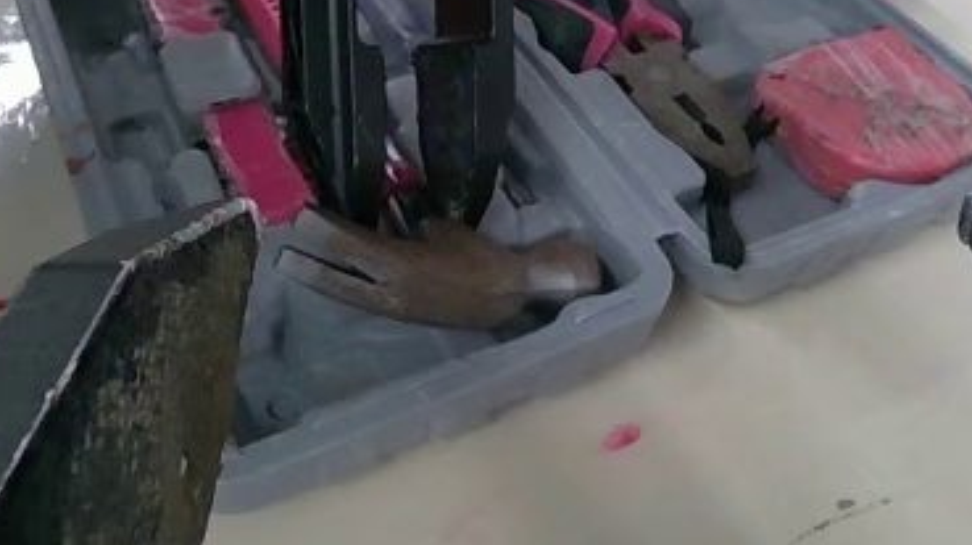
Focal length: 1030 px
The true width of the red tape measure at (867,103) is 59 millimetres.
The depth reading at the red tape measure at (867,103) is 287 millimetres.
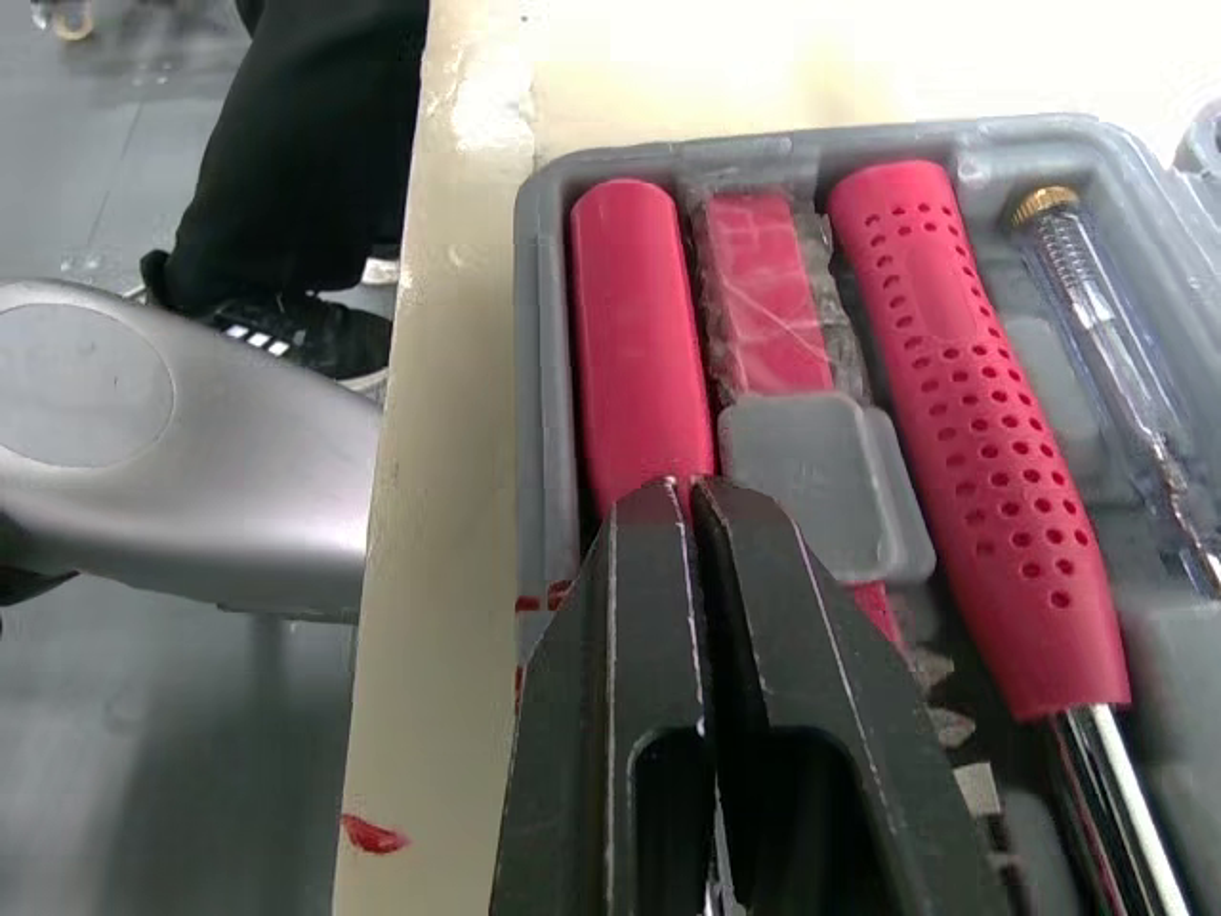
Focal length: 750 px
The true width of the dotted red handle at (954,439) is 20 millimetres.
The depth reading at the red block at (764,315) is 117 millimetres.
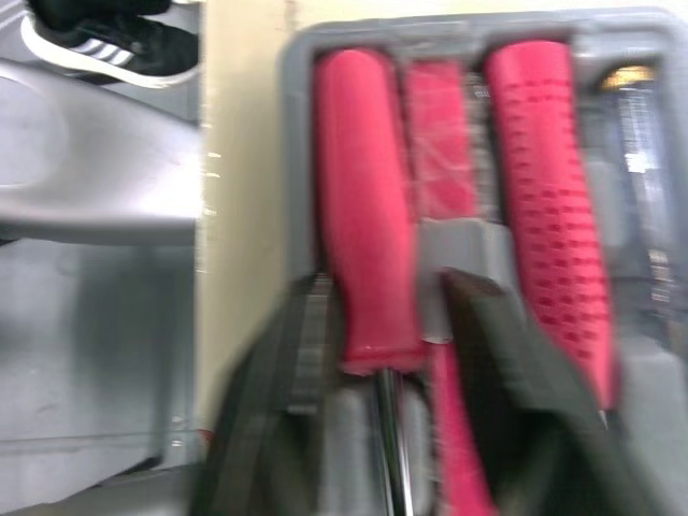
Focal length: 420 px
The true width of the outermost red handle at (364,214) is 24 millimetres.
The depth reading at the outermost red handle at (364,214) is 100 millimetres.
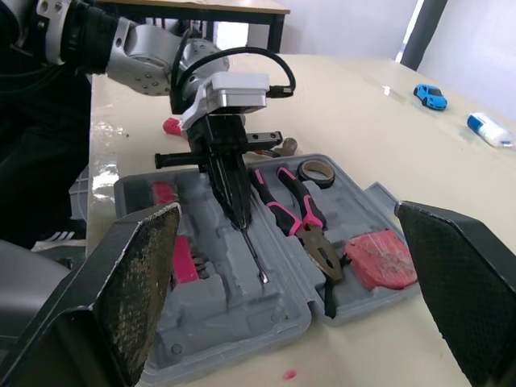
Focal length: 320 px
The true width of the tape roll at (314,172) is 41 millimetres.
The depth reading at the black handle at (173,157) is 289 millimetres.
